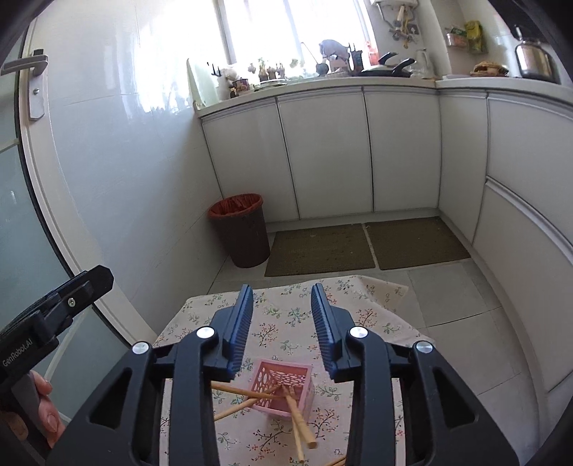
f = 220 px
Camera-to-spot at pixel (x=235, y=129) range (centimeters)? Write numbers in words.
ninety-six centimetres
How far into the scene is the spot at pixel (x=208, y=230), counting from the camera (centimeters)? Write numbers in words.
one hundred two centimetres
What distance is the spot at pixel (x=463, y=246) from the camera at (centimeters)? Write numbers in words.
eighty-two centimetres
